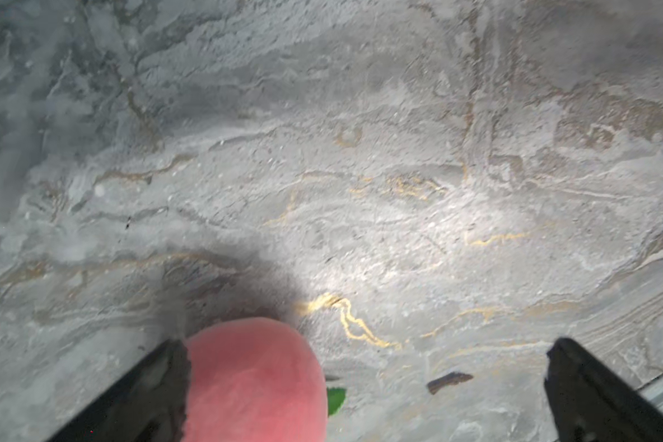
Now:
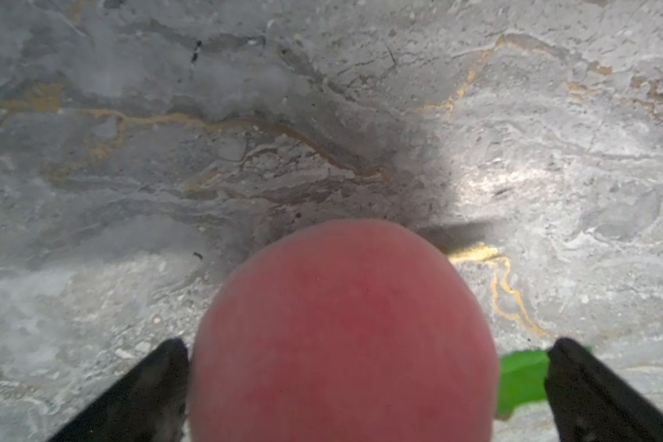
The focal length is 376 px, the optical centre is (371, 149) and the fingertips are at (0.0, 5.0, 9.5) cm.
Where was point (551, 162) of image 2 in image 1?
[355, 234]
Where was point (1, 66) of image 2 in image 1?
[8, 258]
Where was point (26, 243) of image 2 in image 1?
[22, 369]
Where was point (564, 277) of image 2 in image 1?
[387, 302]
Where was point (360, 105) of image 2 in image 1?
[231, 229]
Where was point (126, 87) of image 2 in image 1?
[86, 252]
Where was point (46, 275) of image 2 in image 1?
[35, 389]
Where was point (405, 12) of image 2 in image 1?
[246, 175]
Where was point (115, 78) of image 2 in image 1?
[79, 249]
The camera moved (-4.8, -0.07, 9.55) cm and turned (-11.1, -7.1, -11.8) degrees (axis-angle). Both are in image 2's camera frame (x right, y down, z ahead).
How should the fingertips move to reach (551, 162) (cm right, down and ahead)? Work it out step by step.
Same point in image 1: (355, 234)
Lens distortion: small
Without the rotation = (355, 234) rotated by (11.1, 7.1, 11.8) degrees = (392, 160)
Parallax in x = 392 − 551 = -159 px
Pixels from centre = 392 − 371 = 21 px
Depth = (focal length × move right − pixels from centre × move ahead) ÷ parallax = (376 × (-4.8) − 21 × 9.55) ÷ (-159) = (-1804.8 − 200.55) ÷ (-159) = -2005.35 ÷ (-159) = 12.6 cm
Right of the camera = (x − centre x) × depth ÷ focal length = (551 − 371) × 12.6 ÷ 376 = 6.0 cm
Down from the camera = (y − centre y) × depth ÷ focal length = (162 − 149) × 12.6 ÷ 376 = 0.4 cm
From the fingertips = (right, down, depth) − fingertips = (6.0, 0.4, 12.6) − (0.0, 5.0, 9.5) = (6.0, -4.6, 3.1) cm
Between the fingers? no
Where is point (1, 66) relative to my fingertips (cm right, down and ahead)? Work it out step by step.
Same point in image 1: (8, 258)
Lens distortion: small
Without the rotation = (8, 258) rotated by (11.1, 7.1, 11.8) degrees = (88, 114)
Parallax in x = 88 − 1 = 87 px
Pixels from centre = 88 − 371 = -283 px
Depth = (focal length × move right − pixels from centre × move ahead) ÷ parallax = (376 × (-4.8) − (-283) × 9.55) ÷ 87 = (-1804.8 − (-2702.65)) ÷ 87 = 897.85 ÷ 87 = 10.3 cm
Right of the camera ≈ -10.1 cm
Down from the camera ≈ -2.1 cm
From the fingertips = (right, down, depth) − fingertips = (-10.1, -2.1, 10.3) − (0.0, 5.0, 9.5) = (-10.1, -7.1, 0.8) cm
Between the fingers? no
